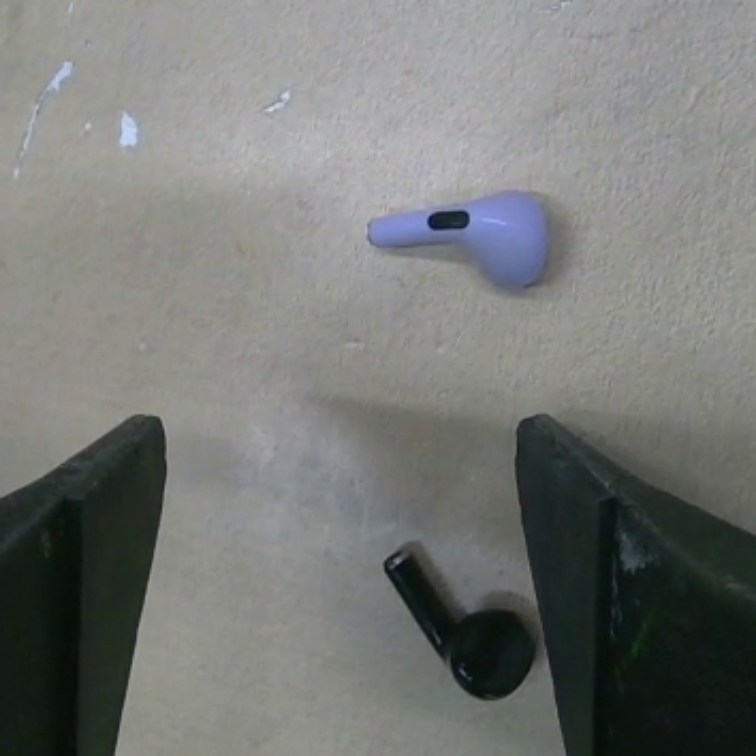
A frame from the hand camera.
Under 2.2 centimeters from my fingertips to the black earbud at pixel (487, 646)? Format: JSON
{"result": false}
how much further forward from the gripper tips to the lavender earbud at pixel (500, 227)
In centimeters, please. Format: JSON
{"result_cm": 2.4}
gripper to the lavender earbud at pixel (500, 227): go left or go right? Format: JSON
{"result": "right"}
